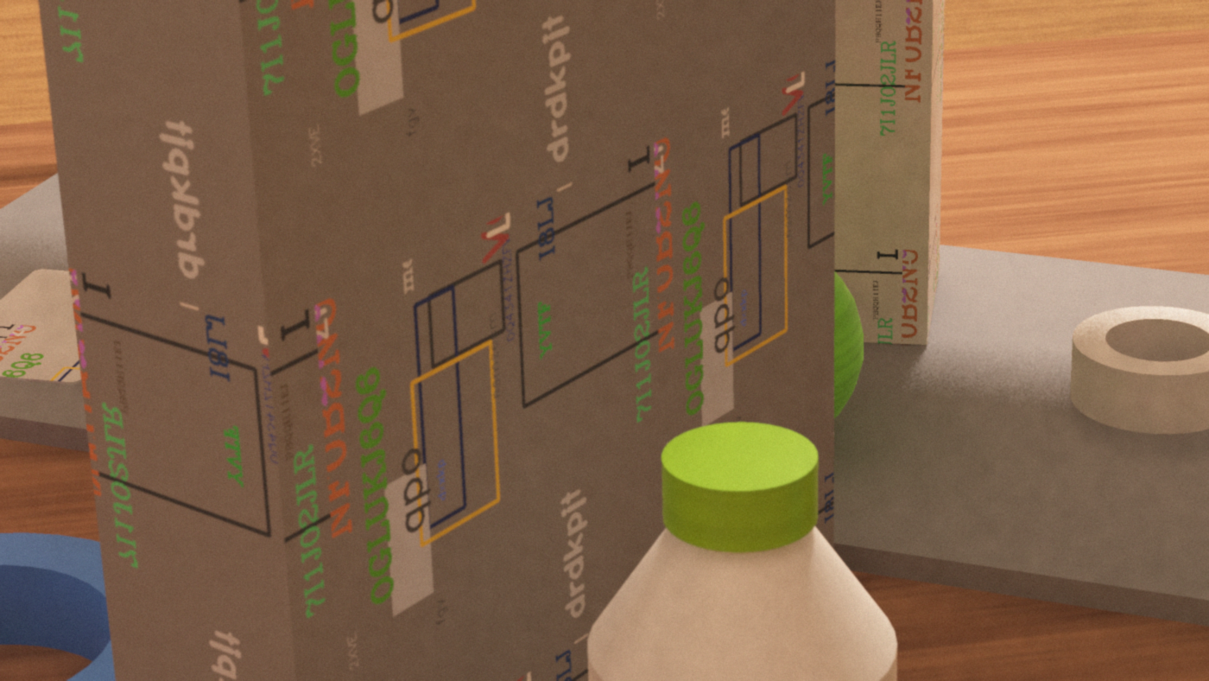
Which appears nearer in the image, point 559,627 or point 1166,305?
point 559,627

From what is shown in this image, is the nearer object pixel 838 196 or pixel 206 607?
pixel 206 607

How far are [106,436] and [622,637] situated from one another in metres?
0.121

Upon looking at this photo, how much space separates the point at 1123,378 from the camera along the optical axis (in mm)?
833

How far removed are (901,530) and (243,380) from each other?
0.913 ft

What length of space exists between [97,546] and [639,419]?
6.96 inches

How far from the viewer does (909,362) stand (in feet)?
2.914

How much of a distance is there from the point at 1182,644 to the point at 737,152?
18.6 centimetres

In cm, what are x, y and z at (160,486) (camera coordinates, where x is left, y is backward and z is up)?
(9.2, -58.5, -3.0)

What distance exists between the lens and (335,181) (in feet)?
1.818

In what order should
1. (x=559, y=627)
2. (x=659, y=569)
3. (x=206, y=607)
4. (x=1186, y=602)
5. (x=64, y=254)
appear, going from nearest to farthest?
(x=659, y=569) → (x=206, y=607) → (x=559, y=627) → (x=1186, y=602) → (x=64, y=254)

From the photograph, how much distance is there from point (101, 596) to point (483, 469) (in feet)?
0.531

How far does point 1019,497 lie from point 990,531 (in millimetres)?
23

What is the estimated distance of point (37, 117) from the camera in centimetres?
394.5

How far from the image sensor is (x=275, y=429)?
1.825 feet

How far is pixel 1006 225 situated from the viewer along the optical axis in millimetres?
1013

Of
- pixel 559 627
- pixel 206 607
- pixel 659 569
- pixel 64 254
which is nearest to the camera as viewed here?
pixel 659 569

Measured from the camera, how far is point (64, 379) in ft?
2.930

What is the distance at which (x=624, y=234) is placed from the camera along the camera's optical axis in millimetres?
637

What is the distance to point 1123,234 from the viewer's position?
1.002 metres

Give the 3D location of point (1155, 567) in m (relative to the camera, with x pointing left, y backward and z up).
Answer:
(-0.148, -0.761, -0.061)

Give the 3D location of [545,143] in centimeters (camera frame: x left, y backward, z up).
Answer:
(1.3, -60.5, 4.2)

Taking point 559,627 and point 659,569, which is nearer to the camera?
point 659,569
